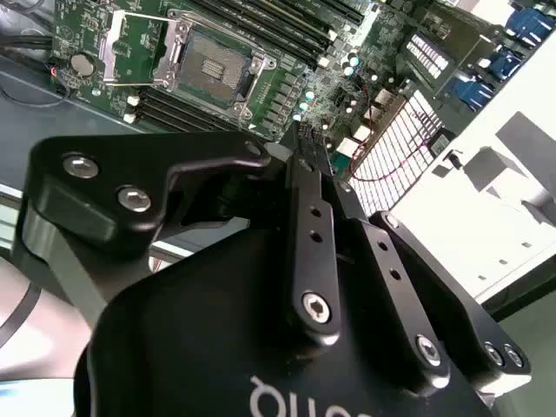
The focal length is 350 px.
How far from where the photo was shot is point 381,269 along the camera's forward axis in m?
0.09

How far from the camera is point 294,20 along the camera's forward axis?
11.42 inches

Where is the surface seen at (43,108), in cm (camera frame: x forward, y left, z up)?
(31.7, 21.7, 9.3)

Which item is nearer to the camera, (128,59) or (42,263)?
(42,263)

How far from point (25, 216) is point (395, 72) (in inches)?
12.39

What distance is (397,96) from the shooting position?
1.023 feet

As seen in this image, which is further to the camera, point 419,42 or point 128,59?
point 128,59

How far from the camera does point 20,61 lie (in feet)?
1.11

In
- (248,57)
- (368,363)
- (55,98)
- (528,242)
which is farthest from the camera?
(528,242)

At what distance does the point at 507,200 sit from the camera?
416mm

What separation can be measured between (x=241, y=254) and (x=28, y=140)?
0.28 metres

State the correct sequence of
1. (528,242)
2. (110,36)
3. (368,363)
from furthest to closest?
(528,242) → (110,36) → (368,363)

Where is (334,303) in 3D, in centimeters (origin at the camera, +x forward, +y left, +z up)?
(7.2, -1.2, -2.0)

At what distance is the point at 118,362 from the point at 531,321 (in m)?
2.22

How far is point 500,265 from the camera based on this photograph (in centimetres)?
49.9

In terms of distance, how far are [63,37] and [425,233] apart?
46.4 centimetres

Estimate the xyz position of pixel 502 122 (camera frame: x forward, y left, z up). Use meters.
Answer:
(0.185, -0.123, 0.046)

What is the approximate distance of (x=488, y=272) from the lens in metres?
0.51

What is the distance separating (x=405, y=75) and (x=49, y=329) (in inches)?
18.15

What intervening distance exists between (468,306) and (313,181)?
0.197ft

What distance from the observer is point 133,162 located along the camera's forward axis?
0.272 feet

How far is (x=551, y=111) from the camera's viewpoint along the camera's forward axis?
1.130 ft
